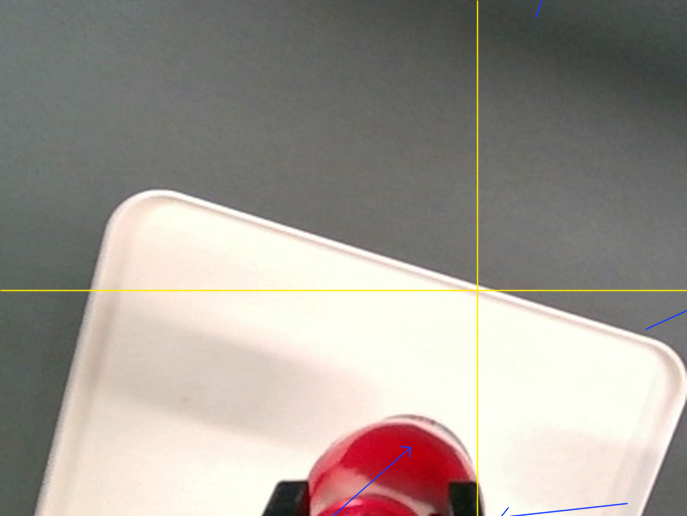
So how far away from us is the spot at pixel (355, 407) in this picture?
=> approximately 18.0 inches
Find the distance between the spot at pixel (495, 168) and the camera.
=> approximately 17.1 inches
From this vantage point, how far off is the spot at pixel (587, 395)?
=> approximately 17.7 inches
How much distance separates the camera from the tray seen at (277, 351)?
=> approximately 17.9 inches
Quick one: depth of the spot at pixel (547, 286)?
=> approximately 17.4 inches
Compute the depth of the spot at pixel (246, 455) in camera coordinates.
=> approximately 18.3 inches
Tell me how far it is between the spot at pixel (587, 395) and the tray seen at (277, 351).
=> approximately 8.1 inches
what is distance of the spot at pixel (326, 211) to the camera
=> approximately 17.4 inches
